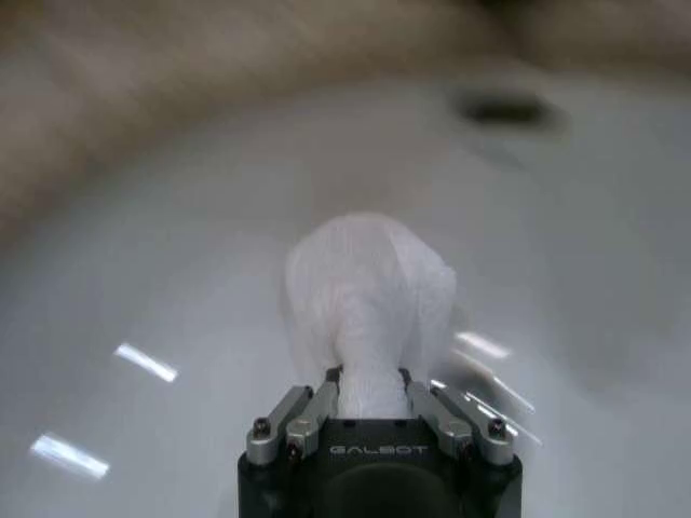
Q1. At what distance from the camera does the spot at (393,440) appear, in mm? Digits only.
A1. 128

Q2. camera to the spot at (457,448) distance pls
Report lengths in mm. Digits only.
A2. 119

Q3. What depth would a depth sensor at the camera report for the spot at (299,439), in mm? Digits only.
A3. 120

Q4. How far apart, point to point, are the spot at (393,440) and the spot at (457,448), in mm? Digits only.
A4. 23

